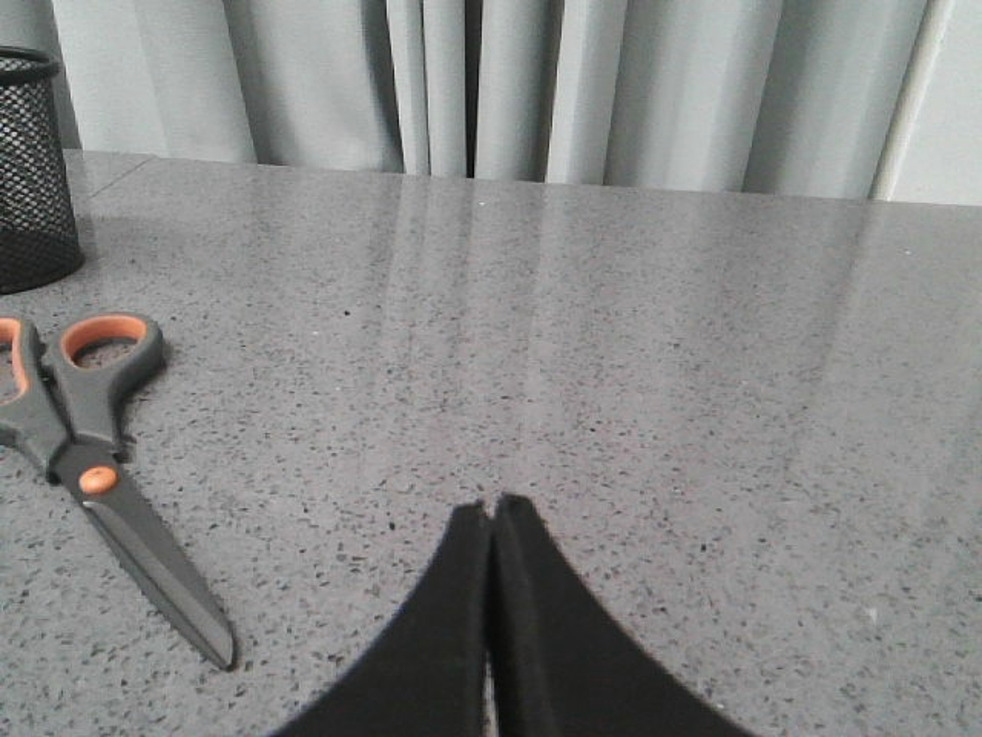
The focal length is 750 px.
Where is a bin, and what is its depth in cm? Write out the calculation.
Position in the image: (29, 168)
Opposite edges: (41, 52), (41, 286)
Span in pixels = 286 - 52 = 234 px
Real span ≈ 11.3 cm
Depth = focal length * real span / span in pixels = 750 * 11.3 / 234 = 36.2 cm
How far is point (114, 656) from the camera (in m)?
0.180
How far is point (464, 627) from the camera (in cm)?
7.8
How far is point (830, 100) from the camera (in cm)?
59.1
